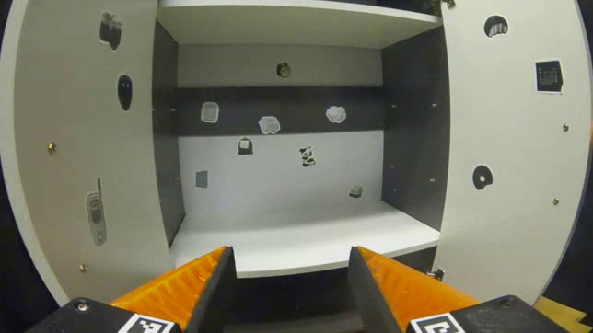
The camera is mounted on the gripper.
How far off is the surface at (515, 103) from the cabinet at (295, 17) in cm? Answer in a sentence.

A straight line from the cabinet at (295, 17) to the surface at (515, 103) would be 35.4 cm long.

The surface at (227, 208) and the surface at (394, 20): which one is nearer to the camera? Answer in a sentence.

The surface at (227, 208) and the surface at (394, 20) differ in depth, and the closer of them is the surface at (394, 20).

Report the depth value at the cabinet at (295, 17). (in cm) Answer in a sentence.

By my estimate, the cabinet at (295, 17) is 40.3 cm from the camera.

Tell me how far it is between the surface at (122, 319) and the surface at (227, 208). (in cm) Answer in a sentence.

Measured in 3D, the distance from the surface at (122, 319) to the surface at (227, 208) is 59.3 cm.

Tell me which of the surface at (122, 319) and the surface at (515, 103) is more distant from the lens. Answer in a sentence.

Comparing the surface at (122, 319) with the surface at (515, 103), the object at greater depth is the surface at (515, 103).

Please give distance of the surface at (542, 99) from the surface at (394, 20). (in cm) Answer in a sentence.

Measured point to point, the surface at (542, 99) and the surface at (394, 20) are 28.4 cm apart.

